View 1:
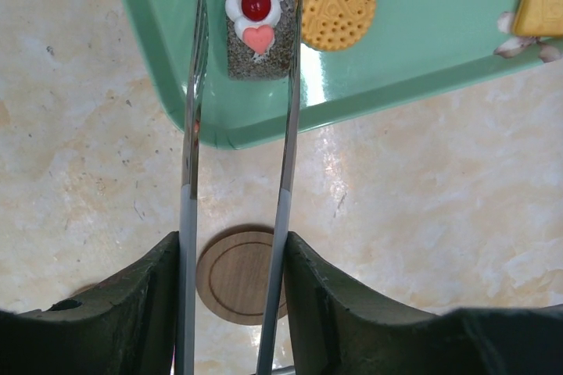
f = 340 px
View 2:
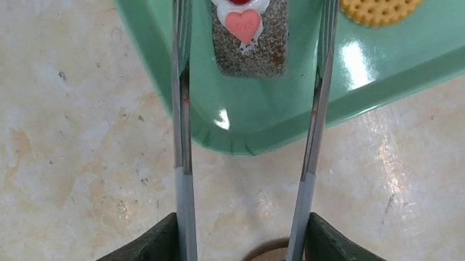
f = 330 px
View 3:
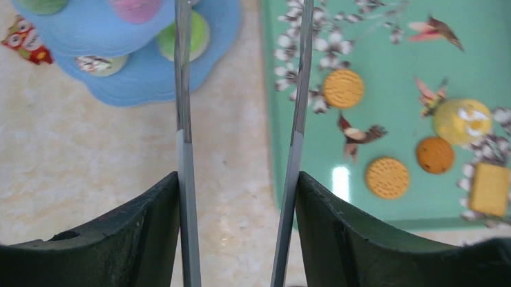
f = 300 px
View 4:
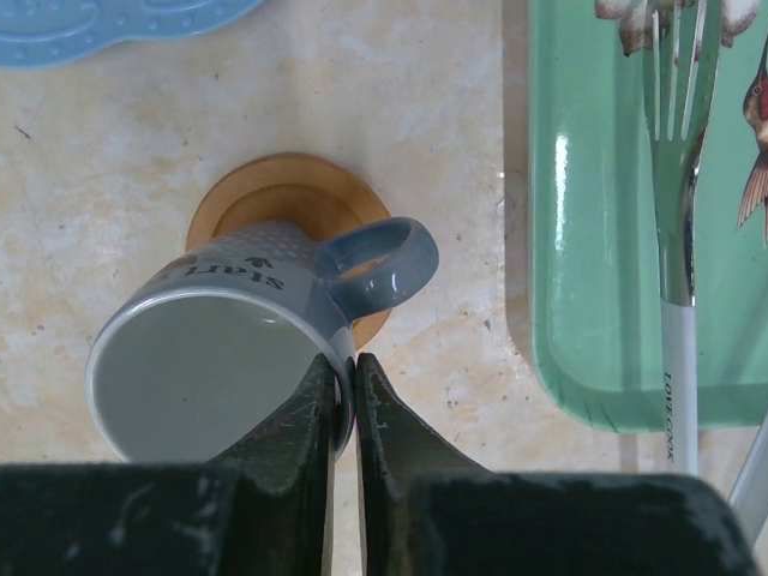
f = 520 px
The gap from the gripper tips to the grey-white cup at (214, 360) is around 0.043 m.
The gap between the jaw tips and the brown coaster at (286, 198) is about 0.086 m.
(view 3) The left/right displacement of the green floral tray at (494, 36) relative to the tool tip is 0.307 m right.
